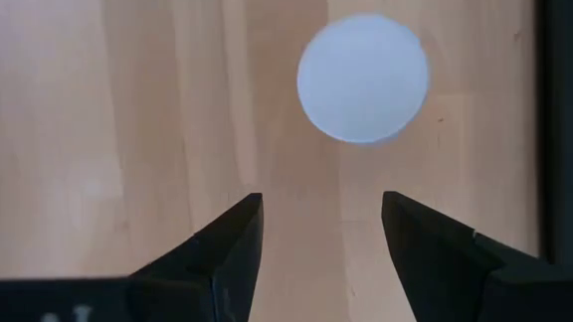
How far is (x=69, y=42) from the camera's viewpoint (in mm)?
211

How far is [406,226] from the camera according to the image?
0.087 metres

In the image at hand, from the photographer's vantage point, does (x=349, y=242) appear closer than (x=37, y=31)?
Yes

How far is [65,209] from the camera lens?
0.226 meters

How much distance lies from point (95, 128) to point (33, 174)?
6.4cm

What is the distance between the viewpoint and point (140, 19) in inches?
7.79

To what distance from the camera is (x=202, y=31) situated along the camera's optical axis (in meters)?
0.190

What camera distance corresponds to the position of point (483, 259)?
62 mm

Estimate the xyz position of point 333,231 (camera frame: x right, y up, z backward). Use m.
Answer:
(0.027, -0.040, -0.185)

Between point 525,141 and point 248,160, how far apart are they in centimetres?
14.8

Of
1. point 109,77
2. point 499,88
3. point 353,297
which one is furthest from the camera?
point 109,77

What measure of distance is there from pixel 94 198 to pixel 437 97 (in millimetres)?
224

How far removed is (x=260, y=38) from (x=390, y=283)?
0.158m

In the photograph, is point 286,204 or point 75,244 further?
point 75,244

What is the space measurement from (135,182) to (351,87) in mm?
163

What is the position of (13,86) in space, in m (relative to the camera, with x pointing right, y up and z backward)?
(-0.191, 0.052, -0.225)

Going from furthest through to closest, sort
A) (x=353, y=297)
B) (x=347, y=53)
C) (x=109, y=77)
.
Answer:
(x=109, y=77) > (x=353, y=297) > (x=347, y=53)

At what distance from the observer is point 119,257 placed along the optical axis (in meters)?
0.220

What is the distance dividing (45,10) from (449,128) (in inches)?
10.40

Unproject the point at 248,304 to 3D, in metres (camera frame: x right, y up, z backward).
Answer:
(-0.010, -0.039, -0.089)

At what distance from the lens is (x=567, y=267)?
151mm

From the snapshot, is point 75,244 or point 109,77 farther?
point 75,244

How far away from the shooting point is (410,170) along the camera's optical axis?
0.171 metres
